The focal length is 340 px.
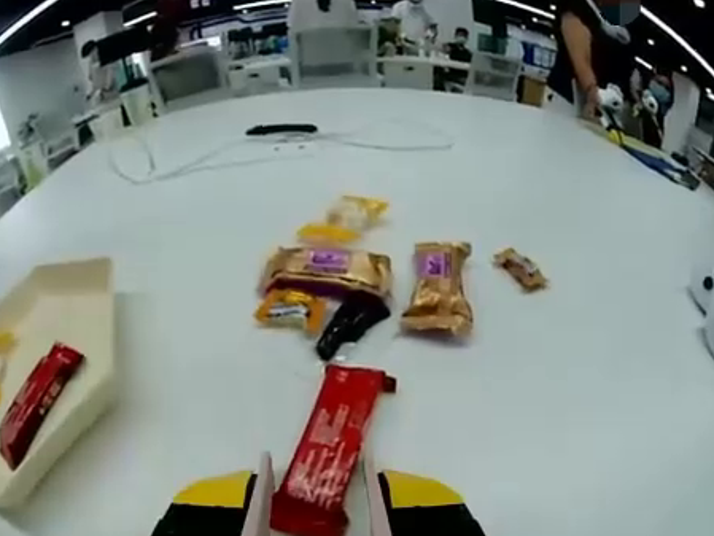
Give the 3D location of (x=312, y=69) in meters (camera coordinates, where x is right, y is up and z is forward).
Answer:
(-0.199, 1.061, 1.544)

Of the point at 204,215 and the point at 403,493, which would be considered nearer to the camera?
the point at 403,493

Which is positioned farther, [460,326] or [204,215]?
[204,215]

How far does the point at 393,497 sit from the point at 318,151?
0.419 m

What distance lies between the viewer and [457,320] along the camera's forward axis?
182 millimetres

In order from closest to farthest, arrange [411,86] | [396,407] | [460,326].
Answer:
1. [396,407]
2. [460,326]
3. [411,86]

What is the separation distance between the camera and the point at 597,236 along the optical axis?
0.295m

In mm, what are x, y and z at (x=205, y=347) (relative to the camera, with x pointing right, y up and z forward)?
(-89, -46, 180)

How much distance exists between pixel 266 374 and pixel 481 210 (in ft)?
0.818

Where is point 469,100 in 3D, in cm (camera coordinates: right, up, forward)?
(32.4, 47.8, 83.1)

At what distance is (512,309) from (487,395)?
0.073 m

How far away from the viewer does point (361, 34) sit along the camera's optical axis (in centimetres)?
142.1

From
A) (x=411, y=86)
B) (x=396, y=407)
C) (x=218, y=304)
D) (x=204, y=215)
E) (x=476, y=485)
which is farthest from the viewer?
(x=411, y=86)

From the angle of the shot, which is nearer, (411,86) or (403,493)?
(403,493)

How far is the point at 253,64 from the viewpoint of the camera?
7.602ft

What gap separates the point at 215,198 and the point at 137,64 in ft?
12.837

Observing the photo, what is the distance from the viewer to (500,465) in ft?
0.423

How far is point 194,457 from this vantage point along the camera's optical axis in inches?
5.04

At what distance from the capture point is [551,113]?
0.892 metres

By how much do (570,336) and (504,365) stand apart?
0.205ft

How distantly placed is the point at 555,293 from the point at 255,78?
8.540ft

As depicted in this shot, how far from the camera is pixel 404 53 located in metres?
3.108

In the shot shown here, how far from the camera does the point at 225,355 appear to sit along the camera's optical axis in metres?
0.177
